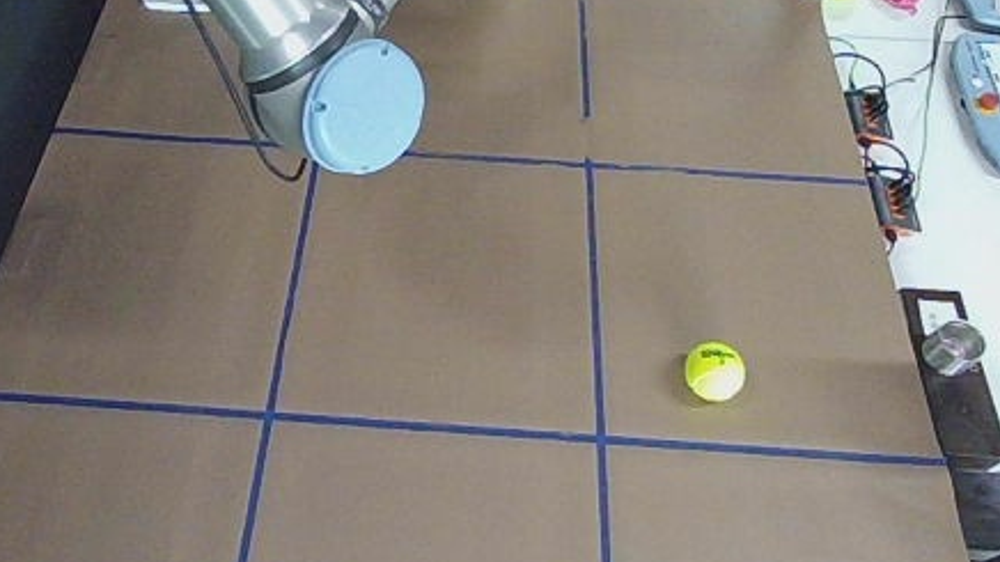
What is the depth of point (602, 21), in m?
1.399
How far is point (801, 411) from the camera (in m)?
1.026
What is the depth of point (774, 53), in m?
1.361
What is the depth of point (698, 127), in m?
1.276
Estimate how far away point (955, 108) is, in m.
1.423
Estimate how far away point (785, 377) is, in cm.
105.2
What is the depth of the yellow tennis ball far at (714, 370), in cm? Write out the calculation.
Actual span ≈ 6.8 cm
Edge pixels: (684, 370), (744, 370)
Span in pixels = 744 - 684 = 60 px
Focal length ≈ 850 px
Depth = focal length × actual span / span in pixels = 850 × 6.8 / 60 = 96.3 cm
